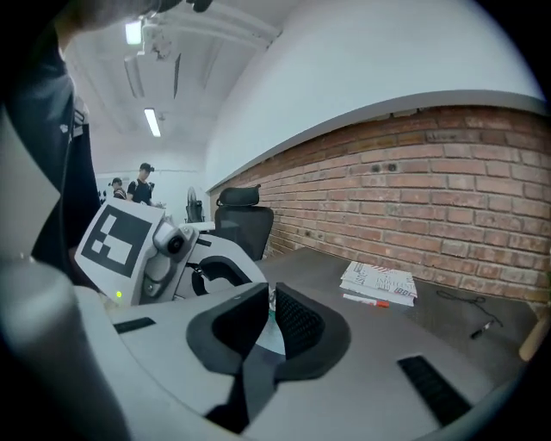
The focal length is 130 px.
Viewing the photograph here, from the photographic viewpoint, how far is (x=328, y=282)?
0.434 meters

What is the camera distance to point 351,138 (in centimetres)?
54.0

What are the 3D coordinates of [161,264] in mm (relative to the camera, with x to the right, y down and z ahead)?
(-100, 42, 90)

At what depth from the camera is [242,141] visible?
1.302 meters

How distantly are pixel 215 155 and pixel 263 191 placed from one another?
6.548ft

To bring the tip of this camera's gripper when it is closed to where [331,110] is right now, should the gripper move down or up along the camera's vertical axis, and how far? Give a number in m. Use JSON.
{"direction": "up", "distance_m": 0.551}

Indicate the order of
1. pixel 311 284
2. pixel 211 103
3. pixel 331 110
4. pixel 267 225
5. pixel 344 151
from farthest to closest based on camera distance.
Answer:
pixel 211 103
pixel 267 225
pixel 344 151
pixel 331 110
pixel 311 284

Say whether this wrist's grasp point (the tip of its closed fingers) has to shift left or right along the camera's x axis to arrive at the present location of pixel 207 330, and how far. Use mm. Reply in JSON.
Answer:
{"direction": "left", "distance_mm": 23}

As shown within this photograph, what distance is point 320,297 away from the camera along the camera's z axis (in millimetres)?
356

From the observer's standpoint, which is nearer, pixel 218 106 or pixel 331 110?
pixel 331 110

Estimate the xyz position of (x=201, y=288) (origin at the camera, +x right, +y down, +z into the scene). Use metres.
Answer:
(-0.075, 0.074, 0.115)

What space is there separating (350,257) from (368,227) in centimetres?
17.5

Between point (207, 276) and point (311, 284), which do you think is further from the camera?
point (311, 284)

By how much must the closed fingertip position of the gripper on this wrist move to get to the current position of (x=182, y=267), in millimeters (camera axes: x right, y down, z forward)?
(-82, -5, 0)

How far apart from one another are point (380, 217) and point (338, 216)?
21.3 cm

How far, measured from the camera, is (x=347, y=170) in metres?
0.587

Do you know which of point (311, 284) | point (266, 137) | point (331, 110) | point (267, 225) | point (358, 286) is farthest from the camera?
point (266, 137)

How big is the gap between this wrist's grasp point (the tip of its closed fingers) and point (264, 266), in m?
0.502

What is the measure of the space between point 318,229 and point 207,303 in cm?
76.0

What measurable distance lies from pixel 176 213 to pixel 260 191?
3.700 metres

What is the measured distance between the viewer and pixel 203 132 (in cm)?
311.4

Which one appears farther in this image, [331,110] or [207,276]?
[331,110]

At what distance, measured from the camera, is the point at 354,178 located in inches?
22.15

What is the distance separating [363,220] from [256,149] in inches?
39.40

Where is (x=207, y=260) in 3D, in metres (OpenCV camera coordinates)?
(-0.069, 0.045, 0.124)

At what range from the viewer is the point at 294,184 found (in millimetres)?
908

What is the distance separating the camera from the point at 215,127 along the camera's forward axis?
2704 millimetres
